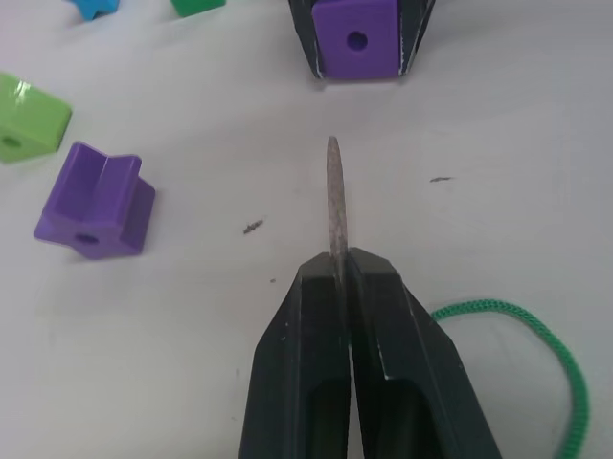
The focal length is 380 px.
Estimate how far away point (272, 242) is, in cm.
12.2
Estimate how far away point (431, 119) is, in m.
0.13
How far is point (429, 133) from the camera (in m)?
0.13
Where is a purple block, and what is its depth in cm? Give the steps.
Pixel: (97, 212)
Edges: (82, 255), (121, 156)
Apparent size = sqrt((121 - 82)^2 + (255 - 156)^2) = 106 px
True size: about 3.7 cm
Distance from the camera = focal length * true size / apparent size = 380 * 3.7 / 106 = 13.3 cm
